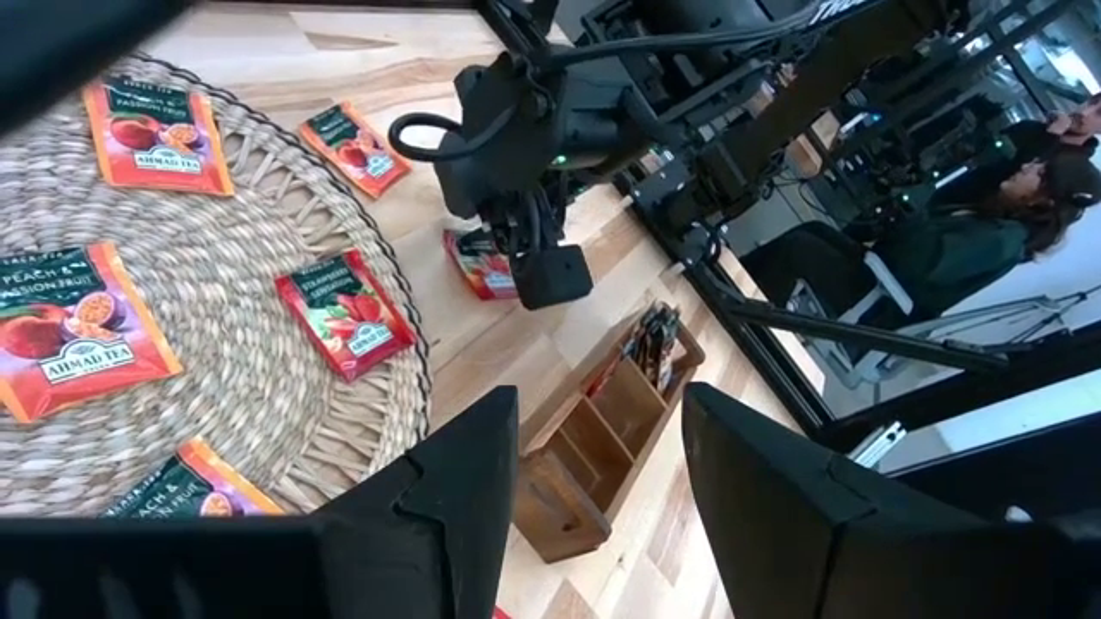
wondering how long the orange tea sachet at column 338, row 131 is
7.6 centimeters

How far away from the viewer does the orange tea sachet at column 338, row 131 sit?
43.1 centimeters

